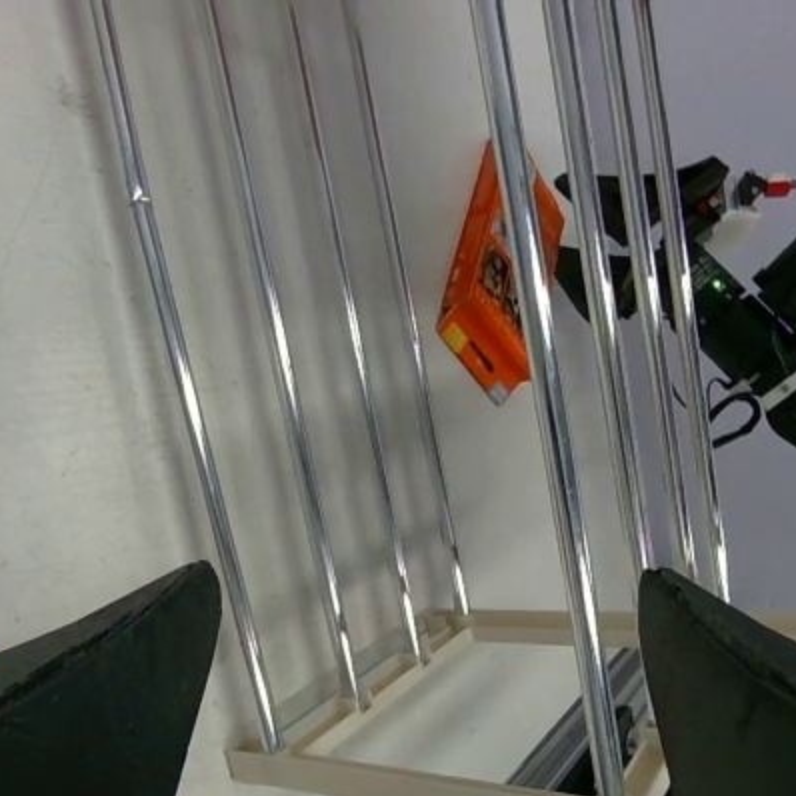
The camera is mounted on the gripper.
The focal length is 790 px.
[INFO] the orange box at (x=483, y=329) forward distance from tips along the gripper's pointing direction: 35.6 centimeters.
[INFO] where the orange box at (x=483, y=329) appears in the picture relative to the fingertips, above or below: Above.
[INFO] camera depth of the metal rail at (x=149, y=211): 32.5 centimeters.
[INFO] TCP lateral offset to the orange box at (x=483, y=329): Right: 1.7 centimeters.
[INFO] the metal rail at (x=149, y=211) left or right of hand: Left.
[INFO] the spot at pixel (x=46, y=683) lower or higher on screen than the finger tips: Lower.
